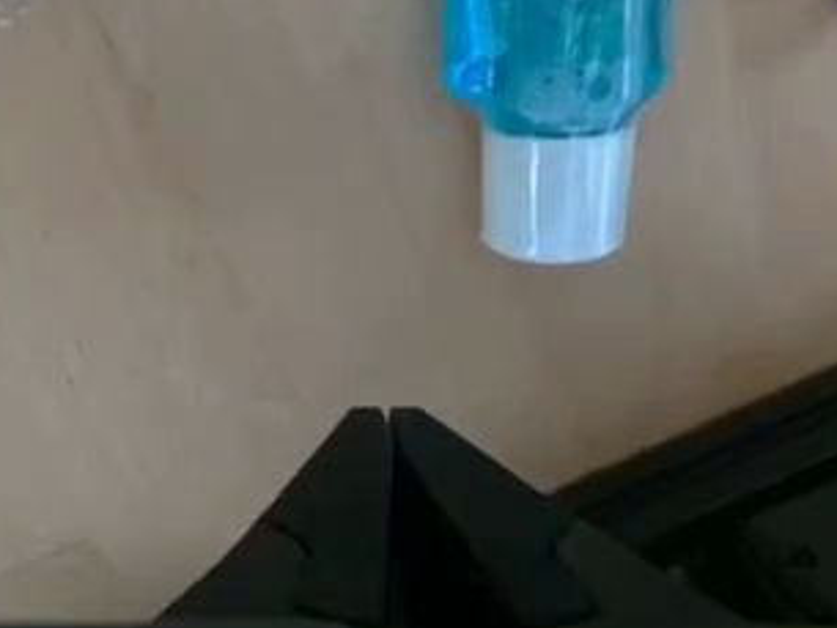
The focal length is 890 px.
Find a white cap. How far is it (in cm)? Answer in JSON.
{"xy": [558, 179], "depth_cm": 12.3}
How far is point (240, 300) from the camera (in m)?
0.145
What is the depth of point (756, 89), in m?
0.144
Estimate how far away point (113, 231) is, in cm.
13.7
